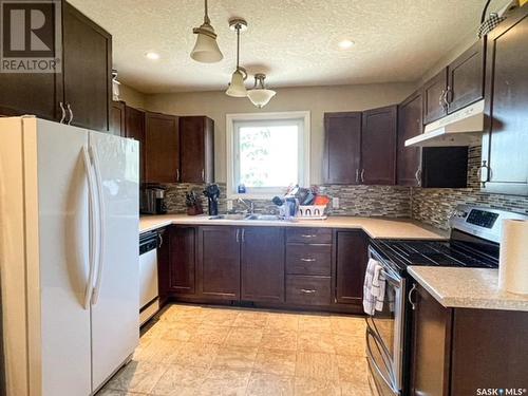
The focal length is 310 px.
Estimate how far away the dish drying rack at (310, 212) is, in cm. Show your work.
Edges: (297, 212), (326, 212)
Actual span: about 31.3 cm
Apparent span = 326 - 297 = 29 px
Distance = focal length * actual span / apparent span = 310 * 31.3 / 29 = 334.6 cm
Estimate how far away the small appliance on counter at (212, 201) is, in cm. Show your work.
Edges: (210, 183), (217, 215)
Actual span: about 38.0 cm
Apparent span = sqrt((217 - 210)^2 + (215 - 183)^2) = 33 px
Distance = focal length * actual span / apparent span = 310 * 38.0 / 33 = 357.0 cm
